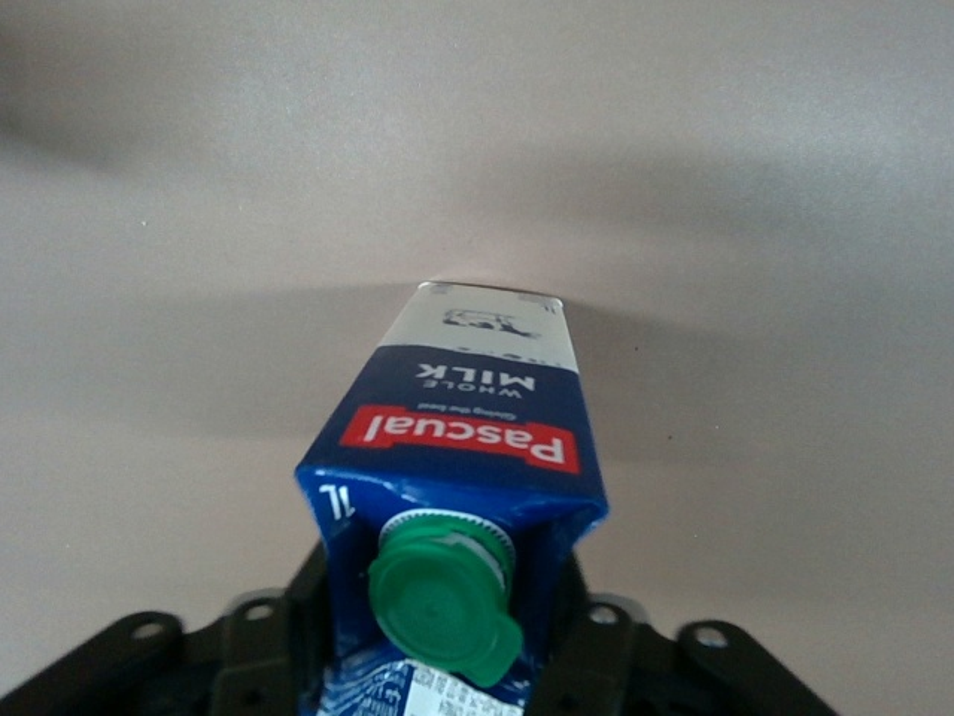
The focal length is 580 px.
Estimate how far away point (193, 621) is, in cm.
38.8
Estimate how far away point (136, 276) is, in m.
0.306
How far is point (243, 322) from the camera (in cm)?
31.3
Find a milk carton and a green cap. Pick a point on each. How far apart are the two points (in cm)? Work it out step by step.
Milk carton: pixel (455, 478), depth ≈ 12.5 cm
Green cap: pixel (443, 591), depth ≈ 11.6 cm
Offset in the image plane ≈ 2.1 cm
Depth offset = 12.5 − 11.6 = 0.9 cm
Straight-line distance = √(offset in the image plane² + depth offset²) = √(2.1² + 0.9²) = 2.3 cm
